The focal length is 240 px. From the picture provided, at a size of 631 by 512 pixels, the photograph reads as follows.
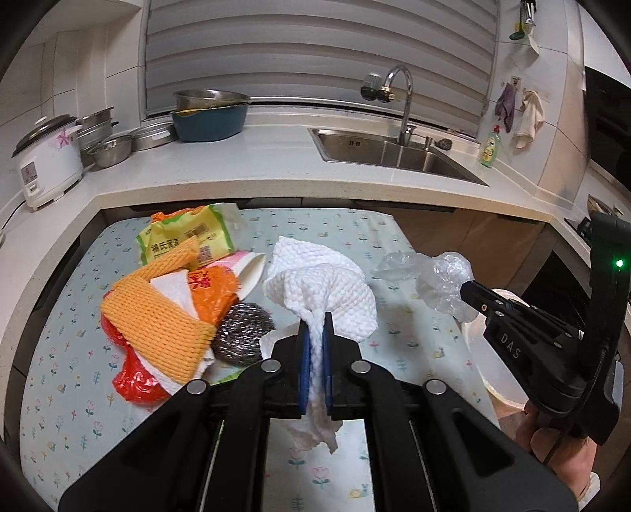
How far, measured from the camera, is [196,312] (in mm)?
218

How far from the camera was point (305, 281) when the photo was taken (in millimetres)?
136

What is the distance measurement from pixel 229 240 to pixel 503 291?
20.01 inches

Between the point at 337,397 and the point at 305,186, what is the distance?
0.446 metres

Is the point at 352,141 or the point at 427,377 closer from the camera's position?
the point at 427,377

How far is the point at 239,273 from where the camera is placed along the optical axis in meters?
0.299

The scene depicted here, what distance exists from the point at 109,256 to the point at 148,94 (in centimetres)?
85.8

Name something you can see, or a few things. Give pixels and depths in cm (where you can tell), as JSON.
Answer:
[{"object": "white paper towel", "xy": [327, 292], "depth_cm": 13.6}, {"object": "rice cooker", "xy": [47, 166]}, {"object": "yellow-green packet", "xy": [185, 236], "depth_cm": 29.6}, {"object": "steel scourer", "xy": [243, 331], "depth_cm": 23.4}, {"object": "red bag", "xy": [134, 378], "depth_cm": 16.4}]

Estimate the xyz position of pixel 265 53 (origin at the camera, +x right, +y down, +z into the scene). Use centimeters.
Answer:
(-20.0, -80.0, 69.6)

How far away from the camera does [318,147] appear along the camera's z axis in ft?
2.100

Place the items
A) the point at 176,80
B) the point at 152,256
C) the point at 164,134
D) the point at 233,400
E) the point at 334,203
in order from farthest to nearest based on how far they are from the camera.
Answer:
the point at 176,80, the point at 164,134, the point at 334,203, the point at 152,256, the point at 233,400

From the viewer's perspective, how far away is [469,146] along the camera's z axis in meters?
1.011

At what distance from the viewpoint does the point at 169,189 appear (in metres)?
0.421

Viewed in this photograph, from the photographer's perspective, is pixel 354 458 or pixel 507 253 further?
pixel 507 253

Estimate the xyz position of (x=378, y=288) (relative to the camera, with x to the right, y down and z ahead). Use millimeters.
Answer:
(90, 48, 344)

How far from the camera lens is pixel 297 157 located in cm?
56.7

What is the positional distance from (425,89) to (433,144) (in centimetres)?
27.5

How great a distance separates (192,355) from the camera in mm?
180
